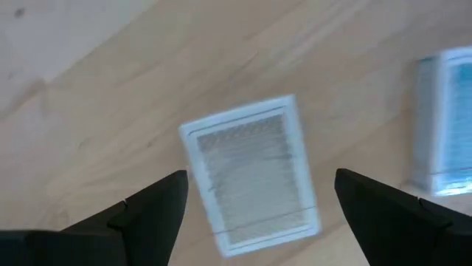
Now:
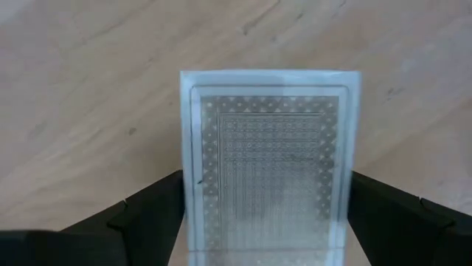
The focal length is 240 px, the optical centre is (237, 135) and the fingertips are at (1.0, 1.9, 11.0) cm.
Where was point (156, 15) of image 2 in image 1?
[171, 66]
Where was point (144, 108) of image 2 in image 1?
[160, 129]
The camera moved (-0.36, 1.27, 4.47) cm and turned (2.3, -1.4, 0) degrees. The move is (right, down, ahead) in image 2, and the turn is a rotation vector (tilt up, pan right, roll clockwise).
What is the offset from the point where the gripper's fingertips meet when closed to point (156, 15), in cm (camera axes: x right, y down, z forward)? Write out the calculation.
Match in image 1: (171, 66)
Lens distortion: small
Without the rotation = (171, 66) rotated by (-2.3, 1.4, 0) degrees = (178, 77)
Disparity in y = 77 - 15 = 62 px
Pixels from centre = 77 - 135 = -58 px
Depth = (focal length * move down - pixels from centre * move ahead) / disparity = (240 * 1.27 - (-58) * 4.47) / 62 = (304.8 - (-259.26)) / 62 = 564.06 / 62 = 9.1 cm
Right of the camera = (x - centre x) * depth / focal length = (156 - 237) * 9.1 / 240 = -3.1 cm
Down from the camera = (y - centre y) * depth / focal length = (15 - 135) * 9.1 / 240 = -4.5 cm
Offset = (right, down, depth) - fingertips = (-3.1, -4.5, 9.1) - (1.0, 1.9, 11.0) = (-4.1, -6.4, -1.9) cm
If I closed now, would that point be between the fingertips? no
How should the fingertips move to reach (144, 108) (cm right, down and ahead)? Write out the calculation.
Match in image 1: (160, 129)
Lens distortion: small
Without the rotation = (160, 129) rotated by (-2.3, 1.4, 0) degrees = (166, 139)
Disparity in y = 139 - 108 = 31 px
Pixels from centre = 139 - 135 = 4 px
Depth = (focal length * move down - pixels from centre * move ahead) / disparity = (240 * 1.27 - 4 * 4.47) / 31 = (304.8 - 17.88) / 31 = 286.92 / 31 = 9.3 cm
Right of the camera = (x - centre x) * depth / focal length = (144 - 237) * 9.3 / 240 = -3.6 cm
Down from the camera = (y - centre y) * depth / focal length = (108 - 135) * 9.3 / 240 = -1.0 cm
Offset = (right, down, depth) - fingertips = (-3.6, -1.0, 9.3) - (1.0, 1.9, 11.0) = (-4.6, -2.9, -1.7) cm
If I closed now, would that point be between the fingertips? no
